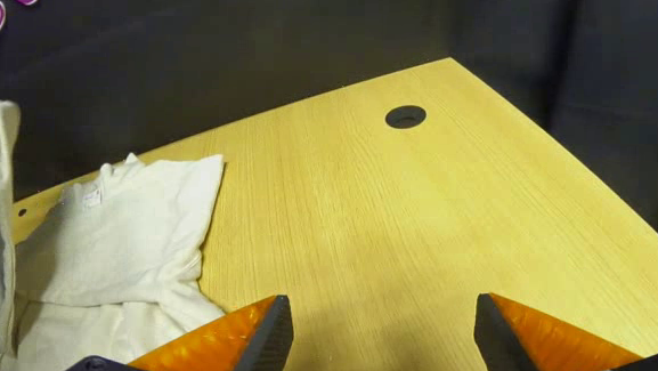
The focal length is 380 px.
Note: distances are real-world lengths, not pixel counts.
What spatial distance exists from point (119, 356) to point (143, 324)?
0.06 meters

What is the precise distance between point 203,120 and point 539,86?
2.080ft

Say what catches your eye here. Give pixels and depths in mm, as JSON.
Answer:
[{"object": "cream garment", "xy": [114, 260], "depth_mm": 402}, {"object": "wooden desk", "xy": [422, 260], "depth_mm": 311}]

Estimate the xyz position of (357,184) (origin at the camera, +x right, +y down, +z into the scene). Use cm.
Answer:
(3.2, -0.1, 41.1)

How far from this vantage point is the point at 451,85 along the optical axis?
516 millimetres

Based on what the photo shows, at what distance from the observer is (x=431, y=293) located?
28.4 centimetres

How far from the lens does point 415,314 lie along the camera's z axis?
274 millimetres

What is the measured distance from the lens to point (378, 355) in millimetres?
257

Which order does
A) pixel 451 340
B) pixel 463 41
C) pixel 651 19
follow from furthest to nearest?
1. pixel 463 41
2. pixel 651 19
3. pixel 451 340

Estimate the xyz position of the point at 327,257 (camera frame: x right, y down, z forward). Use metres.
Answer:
(-0.002, 0.079, 0.346)

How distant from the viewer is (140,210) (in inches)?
18.36

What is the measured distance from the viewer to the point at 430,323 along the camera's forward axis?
26.4 centimetres

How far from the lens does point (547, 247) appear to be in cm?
27.5

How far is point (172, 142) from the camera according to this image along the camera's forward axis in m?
0.60

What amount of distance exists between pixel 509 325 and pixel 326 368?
195 millimetres

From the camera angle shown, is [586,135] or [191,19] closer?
[191,19]

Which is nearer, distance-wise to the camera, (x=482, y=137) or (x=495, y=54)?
(x=482, y=137)

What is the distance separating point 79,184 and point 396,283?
587 millimetres
